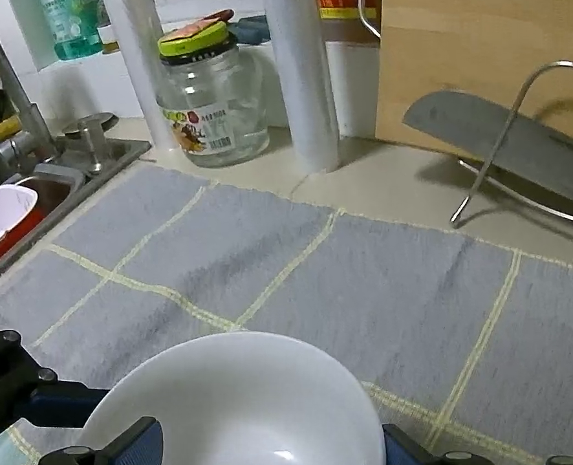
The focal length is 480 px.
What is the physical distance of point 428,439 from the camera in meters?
0.24

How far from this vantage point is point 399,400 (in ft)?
0.85

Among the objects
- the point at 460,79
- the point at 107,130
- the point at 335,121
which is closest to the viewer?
the point at 460,79

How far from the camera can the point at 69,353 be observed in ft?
1.09

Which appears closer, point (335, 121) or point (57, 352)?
point (57, 352)

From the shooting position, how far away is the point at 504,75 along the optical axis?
12.34 inches

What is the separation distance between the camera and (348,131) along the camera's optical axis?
1.705ft

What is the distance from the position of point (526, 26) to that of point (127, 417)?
344 mm

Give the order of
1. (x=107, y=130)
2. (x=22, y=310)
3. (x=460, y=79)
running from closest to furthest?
1. (x=460, y=79)
2. (x=22, y=310)
3. (x=107, y=130)

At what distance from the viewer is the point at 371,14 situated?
0.43m

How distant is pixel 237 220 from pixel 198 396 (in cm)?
26.9

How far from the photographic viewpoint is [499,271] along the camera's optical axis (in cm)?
32.5

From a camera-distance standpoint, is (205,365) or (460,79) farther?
(460,79)

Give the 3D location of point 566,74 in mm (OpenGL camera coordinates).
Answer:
(196, 120, -287)

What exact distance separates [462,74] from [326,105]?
0.14 meters

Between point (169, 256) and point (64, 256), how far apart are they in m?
0.12

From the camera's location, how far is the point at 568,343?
0.27 m

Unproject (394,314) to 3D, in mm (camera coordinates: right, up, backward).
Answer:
(72, -53, -311)

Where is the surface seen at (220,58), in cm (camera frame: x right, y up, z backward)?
(-6.4, 17.6, -45.8)

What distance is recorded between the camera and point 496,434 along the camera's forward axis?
0.23 meters

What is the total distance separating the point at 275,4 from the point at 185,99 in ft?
0.46

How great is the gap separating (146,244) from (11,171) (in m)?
0.39

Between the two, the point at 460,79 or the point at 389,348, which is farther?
the point at 460,79
